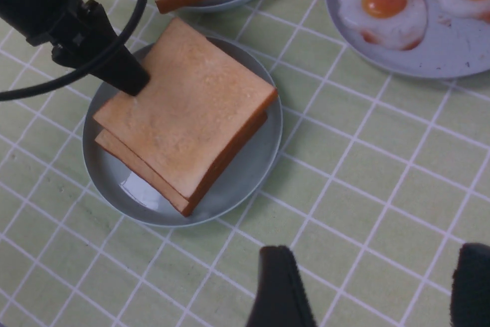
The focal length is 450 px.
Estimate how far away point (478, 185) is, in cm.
35.6
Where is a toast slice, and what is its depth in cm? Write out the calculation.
Position in the image: (177, 124)
Edge pixels: (143, 160), (229, 56)
Size in pixels = √((229 - 143)² + (160 - 56)²) = 135 px
True size ≈ 11.7 cm
Depth = focal length · true size / size in pixels = 450 · 11.7 / 135 = 39.0 cm
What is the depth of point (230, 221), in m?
0.391
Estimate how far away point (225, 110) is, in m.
0.383
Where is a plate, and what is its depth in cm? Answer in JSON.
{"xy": [126, 191], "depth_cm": 41.9}
